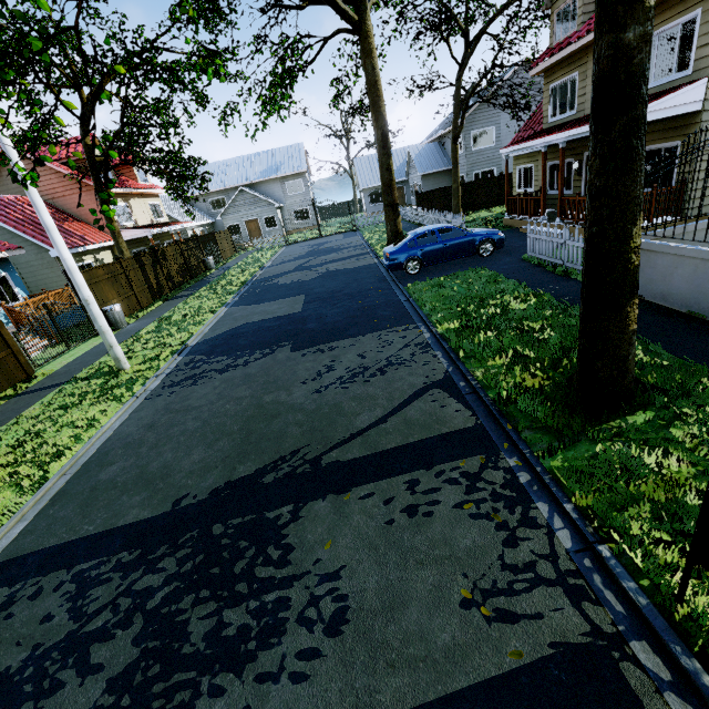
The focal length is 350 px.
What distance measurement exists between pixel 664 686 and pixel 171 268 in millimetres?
23596

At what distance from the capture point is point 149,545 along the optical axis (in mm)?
4172

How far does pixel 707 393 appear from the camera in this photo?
442cm

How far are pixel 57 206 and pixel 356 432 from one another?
27.2 metres

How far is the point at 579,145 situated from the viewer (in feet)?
47.2

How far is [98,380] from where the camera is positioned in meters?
9.53

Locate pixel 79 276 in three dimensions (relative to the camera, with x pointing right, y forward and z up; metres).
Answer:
(-6.83, 8.80, 1.94)

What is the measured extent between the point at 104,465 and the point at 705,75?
1659cm

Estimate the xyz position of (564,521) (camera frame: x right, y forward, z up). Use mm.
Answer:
(2047, 3457, -1626)

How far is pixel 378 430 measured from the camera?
17.3ft

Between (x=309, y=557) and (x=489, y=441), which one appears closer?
(x=309, y=557)

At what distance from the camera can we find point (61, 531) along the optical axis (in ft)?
15.4

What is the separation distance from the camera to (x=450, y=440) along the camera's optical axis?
15.7 feet

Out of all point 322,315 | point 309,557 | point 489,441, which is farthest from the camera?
point 322,315

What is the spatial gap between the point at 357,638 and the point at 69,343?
14.1 m

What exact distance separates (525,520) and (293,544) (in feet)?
7.91

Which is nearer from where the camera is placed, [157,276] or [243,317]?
[243,317]

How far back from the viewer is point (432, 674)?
258cm

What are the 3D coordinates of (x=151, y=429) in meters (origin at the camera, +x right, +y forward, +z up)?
(-3.84, 6.70, -1.41)

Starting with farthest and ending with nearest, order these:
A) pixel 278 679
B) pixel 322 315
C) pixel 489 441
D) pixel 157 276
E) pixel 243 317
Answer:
pixel 157 276 → pixel 243 317 → pixel 322 315 → pixel 489 441 → pixel 278 679

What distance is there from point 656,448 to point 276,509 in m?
4.38

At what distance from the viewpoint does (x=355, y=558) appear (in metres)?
3.51

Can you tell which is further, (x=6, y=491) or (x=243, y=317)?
(x=243, y=317)
